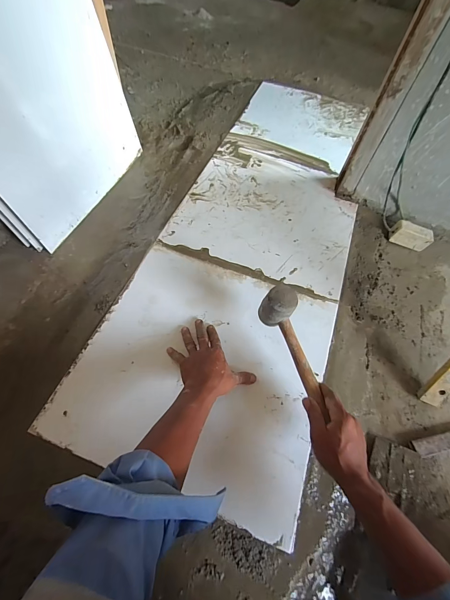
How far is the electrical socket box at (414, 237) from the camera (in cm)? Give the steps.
Endpoints: (391, 228), (431, 243)
Physical span ≈ 12.9 cm
Span in pixels = √((431 - 391)² + (243 - 228)²) = 43 px
Focal length ≈ 280 px
Depth = focal length × physical span / span in pixels = 280 × 12.9 / 43 = 84.0 cm
